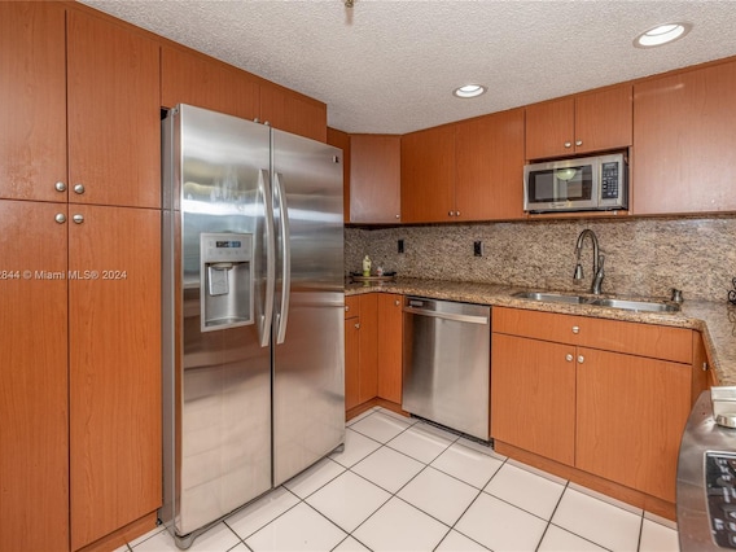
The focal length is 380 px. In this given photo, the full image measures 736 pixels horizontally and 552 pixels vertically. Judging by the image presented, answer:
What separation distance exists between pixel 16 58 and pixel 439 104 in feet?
6.72

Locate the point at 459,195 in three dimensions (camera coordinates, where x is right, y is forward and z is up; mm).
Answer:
(670, 2767, 592)

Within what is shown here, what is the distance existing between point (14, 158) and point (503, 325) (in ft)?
7.59

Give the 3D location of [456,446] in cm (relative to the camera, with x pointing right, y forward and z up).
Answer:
(57, 242, -109)

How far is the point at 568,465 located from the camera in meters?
2.04

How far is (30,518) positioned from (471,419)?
2.11m

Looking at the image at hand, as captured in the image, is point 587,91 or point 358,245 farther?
point 358,245

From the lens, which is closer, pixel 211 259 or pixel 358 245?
pixel 211 259

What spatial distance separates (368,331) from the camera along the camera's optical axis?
2.77 metres

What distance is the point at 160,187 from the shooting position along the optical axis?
1.69m

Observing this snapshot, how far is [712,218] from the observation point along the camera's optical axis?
2077 mm

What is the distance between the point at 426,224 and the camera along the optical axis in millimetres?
3300

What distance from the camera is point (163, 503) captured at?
174 cm

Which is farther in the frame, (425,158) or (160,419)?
(425,158)

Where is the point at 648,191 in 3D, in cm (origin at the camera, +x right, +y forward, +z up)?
(150, 200, 45)

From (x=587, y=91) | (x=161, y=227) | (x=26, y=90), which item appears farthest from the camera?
(x=587, y=91)

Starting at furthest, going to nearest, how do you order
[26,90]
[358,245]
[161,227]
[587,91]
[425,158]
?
[358,245] > [425,158] > [587,91] > [161,227] > [26,90]

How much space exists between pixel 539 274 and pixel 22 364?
2803 mm

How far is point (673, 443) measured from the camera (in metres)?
1.70

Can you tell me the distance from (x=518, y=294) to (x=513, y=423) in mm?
791

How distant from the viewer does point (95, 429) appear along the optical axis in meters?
1.54

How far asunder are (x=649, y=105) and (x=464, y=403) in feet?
6.47

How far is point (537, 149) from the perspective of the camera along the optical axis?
237cm
